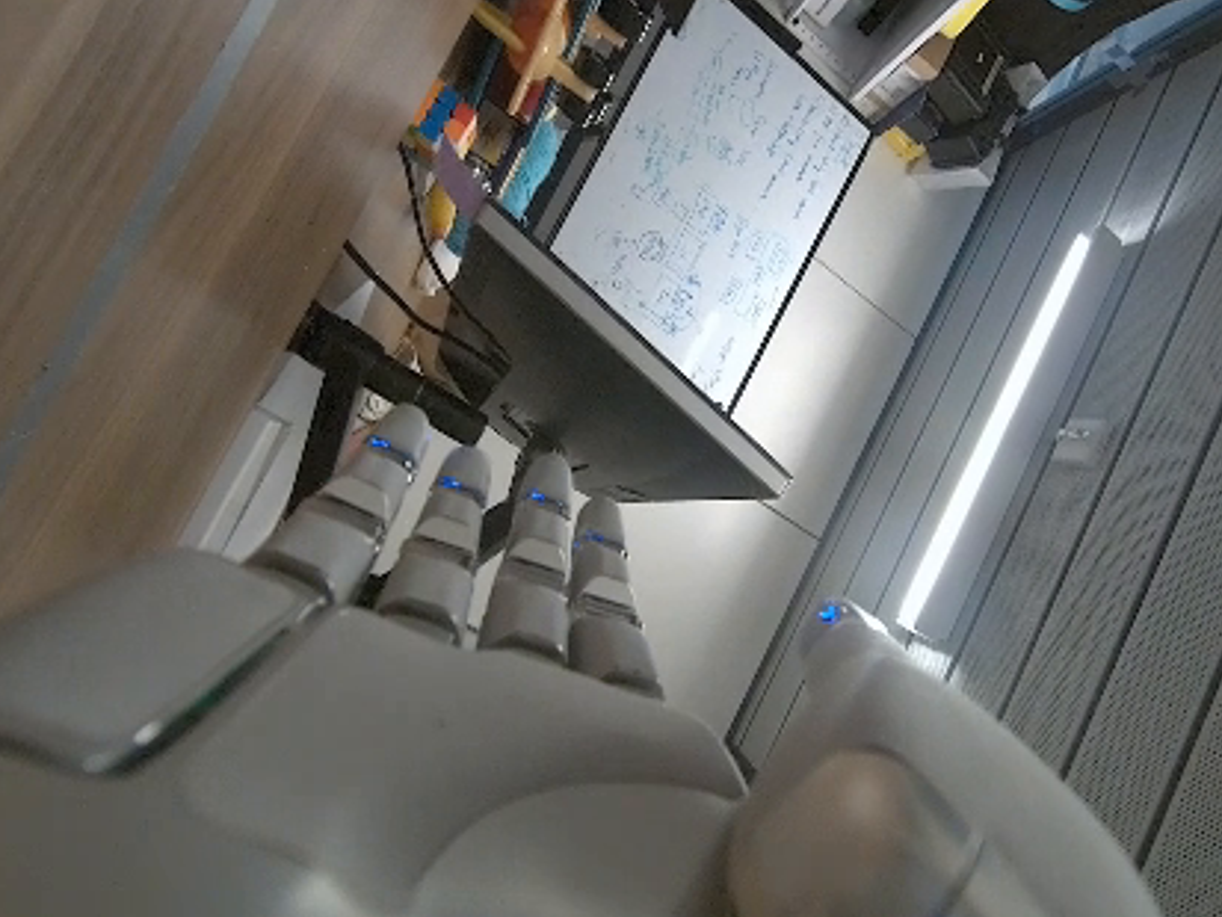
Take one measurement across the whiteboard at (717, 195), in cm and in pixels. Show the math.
True size ≈ 73.1 cm
Edge pixels: (608, 137), (811, 246)
Size in the image = √((811 − 608)² + (246 − 137)²) = 230 px
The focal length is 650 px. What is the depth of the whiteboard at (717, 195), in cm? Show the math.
Distance = focal length × true size / size in the image = 650 × 73.1 / 230 = 206.6 cm
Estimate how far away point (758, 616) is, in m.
2.525
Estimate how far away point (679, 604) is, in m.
2.424
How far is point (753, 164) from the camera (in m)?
2.096
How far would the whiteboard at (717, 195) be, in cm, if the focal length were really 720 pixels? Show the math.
Distance = focal length × true size / size in the image = 720 × 73.1 / 230 = 228.8 cm
